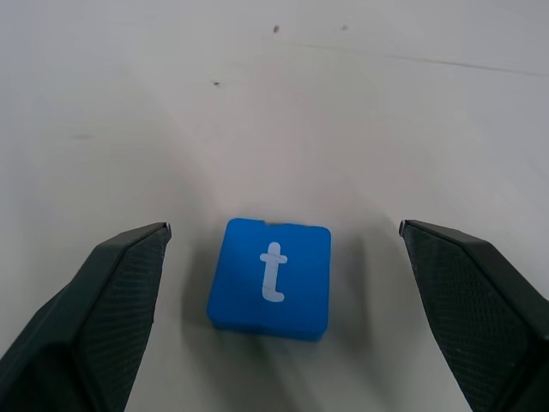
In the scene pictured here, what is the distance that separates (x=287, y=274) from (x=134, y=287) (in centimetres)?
4.0

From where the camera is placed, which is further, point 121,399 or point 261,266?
point 261,266

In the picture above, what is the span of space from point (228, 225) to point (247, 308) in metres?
0.027

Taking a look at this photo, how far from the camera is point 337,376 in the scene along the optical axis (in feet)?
0.295

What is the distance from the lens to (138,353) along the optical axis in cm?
7.6

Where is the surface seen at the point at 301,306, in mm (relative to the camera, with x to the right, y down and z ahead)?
(8, 26, 88)

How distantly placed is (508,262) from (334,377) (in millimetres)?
51

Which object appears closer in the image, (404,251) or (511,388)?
(511,388)

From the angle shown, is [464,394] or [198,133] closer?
[464,394]

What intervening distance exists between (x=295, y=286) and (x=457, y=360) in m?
0.040

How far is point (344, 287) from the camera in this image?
104 millimetres

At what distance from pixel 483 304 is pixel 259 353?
5.7 cm

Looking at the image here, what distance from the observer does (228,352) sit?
9.4 cm

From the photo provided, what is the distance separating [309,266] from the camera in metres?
0.095

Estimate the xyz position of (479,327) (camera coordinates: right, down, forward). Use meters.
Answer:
(0.041, 0.024, 0.066)

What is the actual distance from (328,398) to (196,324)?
0.041 metres

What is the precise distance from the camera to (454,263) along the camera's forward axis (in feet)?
0.246

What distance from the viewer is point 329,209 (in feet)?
0.389

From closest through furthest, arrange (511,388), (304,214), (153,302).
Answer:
(511,388) → (153,302) → (304,214)

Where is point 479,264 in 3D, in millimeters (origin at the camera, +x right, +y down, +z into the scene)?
(43, 12, 68)

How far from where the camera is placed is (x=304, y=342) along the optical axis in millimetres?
94

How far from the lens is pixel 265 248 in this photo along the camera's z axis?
99mm

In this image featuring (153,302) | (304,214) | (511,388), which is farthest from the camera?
(304,214)
